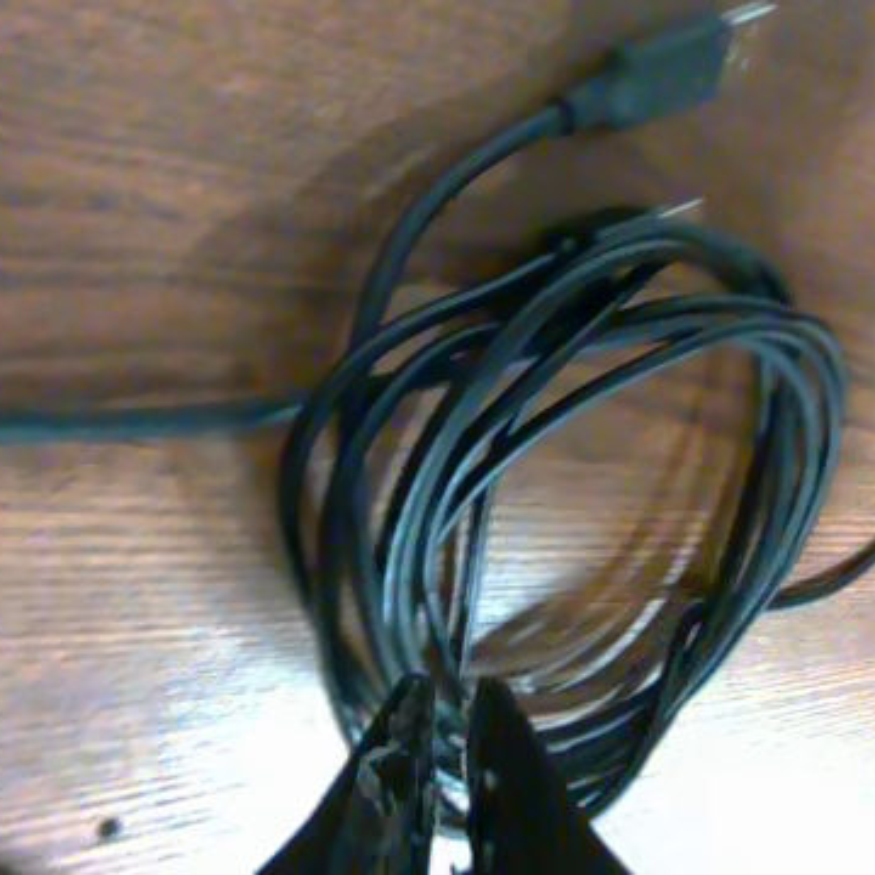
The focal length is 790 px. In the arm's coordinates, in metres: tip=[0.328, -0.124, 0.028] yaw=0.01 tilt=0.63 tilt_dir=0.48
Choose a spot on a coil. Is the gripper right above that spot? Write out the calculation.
Coil: pixel (360, 509)
Where the gripper would land: (334, 610)
Error right in the image ~ 0.005 m
Error up in the image ~ 0.017 m
Image right, in the arm's axes = (cos(yaw), sin(yaw)) = (cos(0.01), sin(0.01)) = (1.000, 0.010)
Image up, in the arm's axes = (-sin(yaw), cos(yaw)) = (-0.010, 1.000)
Move = error right * image right + error up * image up = 0.005 * (1.000, 0.010) + 0.017 * (-0.010, 1.000) = (0.005, 0.017) m
New position = tip + move = (0.328, -0.124) + (0.005, 0.017) = (0.333, -0.107) m
Length of the move = sqrt(0.005**2 + 0.017**2) = 0.018 m
Lined up (within 0.02 m)? 0.018 < 0.02, so yes
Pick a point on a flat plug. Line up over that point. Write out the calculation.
Flat plug: pixel (667, 69)
Where the gripper would land: (334, 610)
Error right in the image ~ 0.063 m
Error up in the image ~ 0.090 m
Image right, in the arm's axes = (cos(yaw), sin(yaw)) = (cos(0.01), sin(0.01)) = (1.000, 0.010)
Image up, in the arm's axes = (-sin(yaw), cos(yaw)) = (-0.010, 1.000)
Move = error right * image right + error up * image up = 0.063 * (1.000, 0.010) + 0.090 * (-0.010, 1.000) = (0.062, 0.091) m
New position = tip + move = (0.328, -0.124) + (0.062, 0.091) = (0.390, -0.033) m
Length of the move = sqrt(0.062**2 + 0.091**2) = 0.110 m
Lined up already (within 0.02 m)? 0.110 >= 0.02, so no
